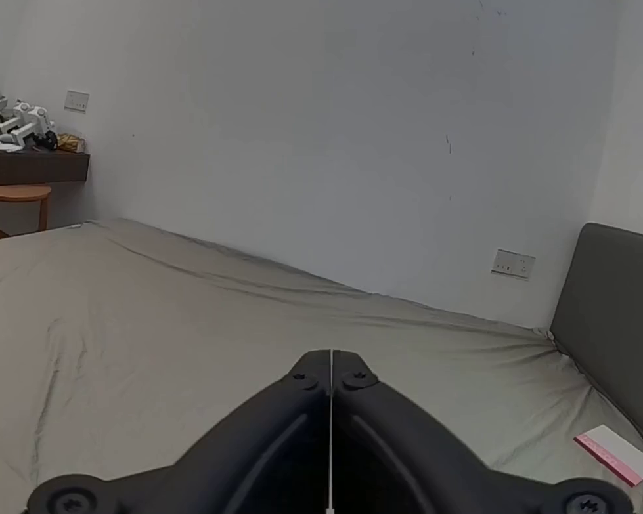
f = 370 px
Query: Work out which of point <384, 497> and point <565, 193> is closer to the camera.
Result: point <384, 497>
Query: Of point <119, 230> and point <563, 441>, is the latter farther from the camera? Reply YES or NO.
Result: NO
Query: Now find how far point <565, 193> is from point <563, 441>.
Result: approximately 1.02 meters
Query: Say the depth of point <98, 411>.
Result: approximately 0.54 meters
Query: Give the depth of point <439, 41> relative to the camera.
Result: approximately 1.25 meters
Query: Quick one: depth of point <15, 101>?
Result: approximately 1.61 meters
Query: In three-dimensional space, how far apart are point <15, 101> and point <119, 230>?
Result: approximately 1.28 meters
